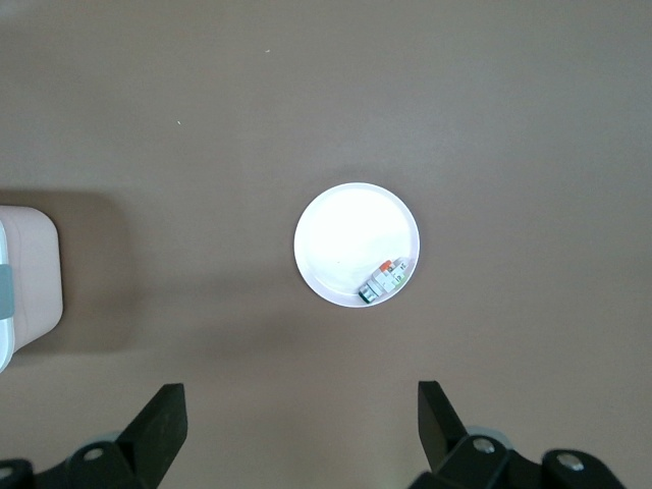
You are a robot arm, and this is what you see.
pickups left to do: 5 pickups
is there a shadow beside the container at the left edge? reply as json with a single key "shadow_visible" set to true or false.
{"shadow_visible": true}

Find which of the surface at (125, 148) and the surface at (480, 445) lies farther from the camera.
The surface at (125, 148).

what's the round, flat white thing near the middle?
a small plate or dish

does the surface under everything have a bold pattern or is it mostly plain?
it's mostly plain, a smooth grey-brown surface with no bold pattern.

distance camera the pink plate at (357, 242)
59.3 cm.

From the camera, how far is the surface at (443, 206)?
58.9 cm.

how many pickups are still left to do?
there are 5 pickups left to do.

